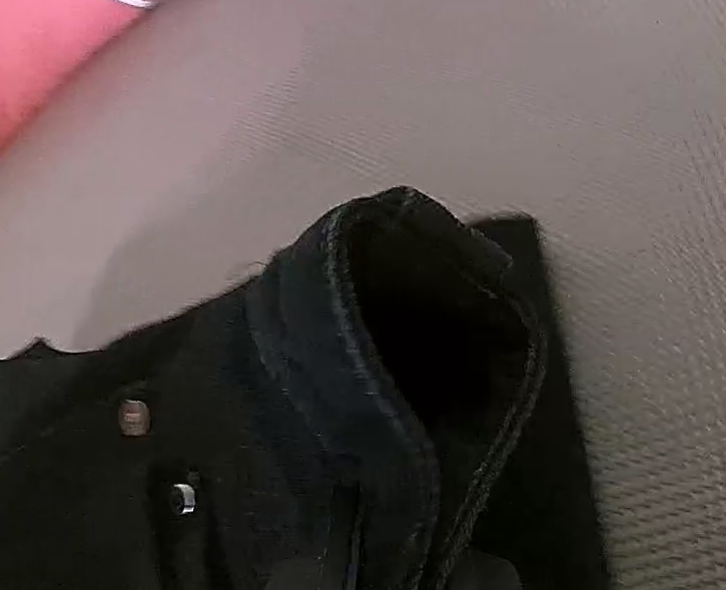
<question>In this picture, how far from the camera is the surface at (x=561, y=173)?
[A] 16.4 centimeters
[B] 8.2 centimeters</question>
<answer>[A] 16.4 centimeters</answer>
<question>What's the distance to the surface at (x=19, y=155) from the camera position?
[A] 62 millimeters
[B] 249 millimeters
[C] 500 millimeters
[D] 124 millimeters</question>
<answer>[C] 500 millimeters</answer>
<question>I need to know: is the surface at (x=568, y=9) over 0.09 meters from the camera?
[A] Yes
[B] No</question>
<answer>[A] Yes</answer>
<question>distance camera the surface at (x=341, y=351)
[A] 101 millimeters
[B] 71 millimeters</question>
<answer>[A] 101 millimeters</answer>
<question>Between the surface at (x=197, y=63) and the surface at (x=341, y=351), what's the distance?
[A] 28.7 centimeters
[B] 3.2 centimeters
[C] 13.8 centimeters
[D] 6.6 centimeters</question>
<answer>[A] 28.7 centimeters</answer>
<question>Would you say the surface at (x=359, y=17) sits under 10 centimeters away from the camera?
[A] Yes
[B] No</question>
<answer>[B] No</answer>
